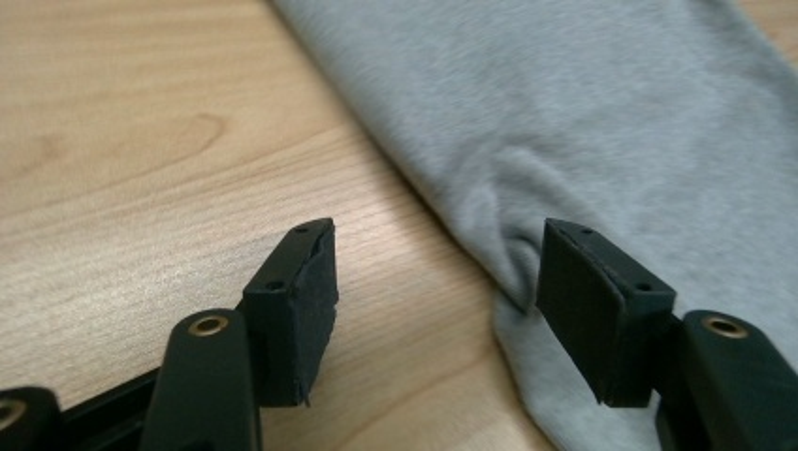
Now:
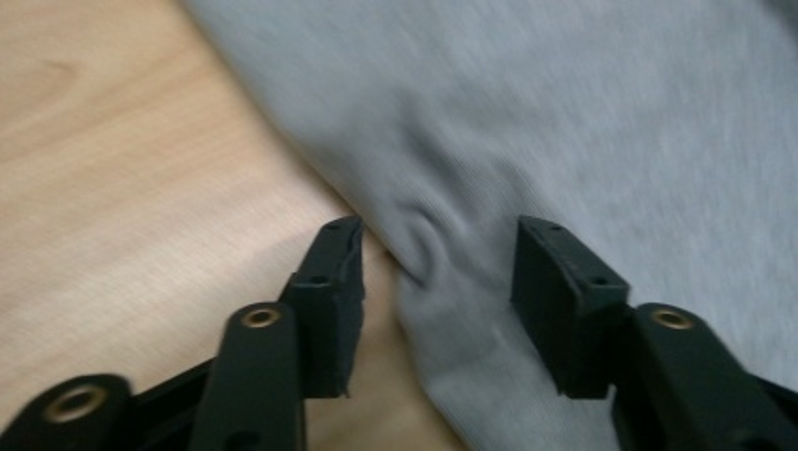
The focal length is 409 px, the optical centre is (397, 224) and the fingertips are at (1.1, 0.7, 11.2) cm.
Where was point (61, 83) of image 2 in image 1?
[210, 135]
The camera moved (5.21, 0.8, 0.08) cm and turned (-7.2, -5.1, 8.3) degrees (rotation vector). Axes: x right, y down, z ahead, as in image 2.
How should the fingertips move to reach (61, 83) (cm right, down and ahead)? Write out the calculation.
Same point in image 1: (210, 135)
Lens distortion: small
With the camera's turn undone = (210, 135) rotated by (7.2, 5.1, -8.3) degrees = (233, 110)
Parallax in x = 233 - 61 = 172 px
Pixels from centre = 233 - 397 = -164 px
Depth = (focal length · move right - pixels from centre · move ahead) / parallax = (409 · 5.21 - (-164) · 0.08) / 172 = (2130.89 - (-13.12)) / 172 = 2144.01 / 172 = 12.5 cm
Right of the camera = (x - centre x) · depth / focal length = (61 - 397) · 12.5 / 409 = -10.3 cm
Down from the camera = (y - centre y) · depth / focal length = (83 - 224) · 12.5 / 409 = -4.3 cm
From the fingertips = (right, down, depth) - fingertips = (-10.3, -4.3, 12.5) - (1.1, 0.7, 11.2) = (-11.4, -5.0, 1.3) cm
Would the fingertips close on that exact spot? no
